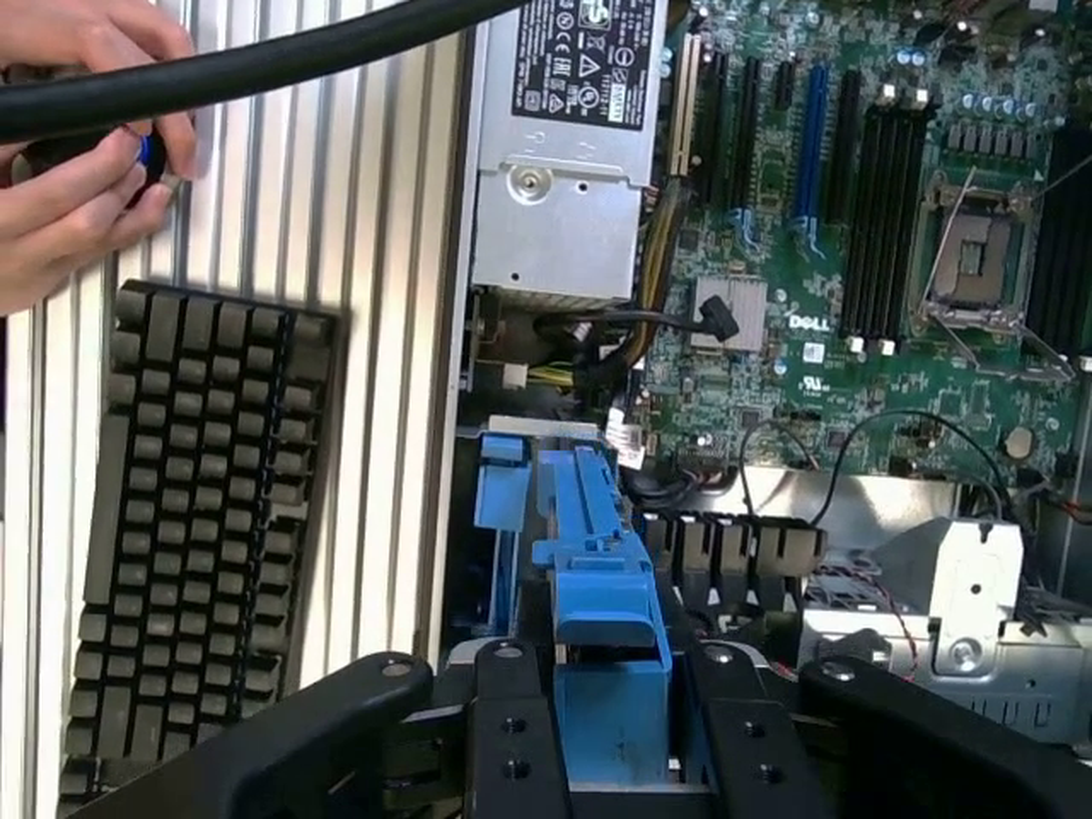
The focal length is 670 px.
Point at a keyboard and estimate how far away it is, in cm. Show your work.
Location: (217, 384)
Opposite edges: (91, 547), (300, 571)
Span in pixels = √((300 − 91)² + (571 − 547)²) = 210 px
Real span ≈ 11.9 cm
Depth = focal length × real span ÷ span in pixels = 670 × 11.9 ÷ 210 = 38.0 cm
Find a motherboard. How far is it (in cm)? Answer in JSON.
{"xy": [889, 220], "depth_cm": 41.5}
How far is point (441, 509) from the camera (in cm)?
26.1
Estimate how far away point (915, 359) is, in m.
0.43
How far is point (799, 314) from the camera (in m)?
0.42
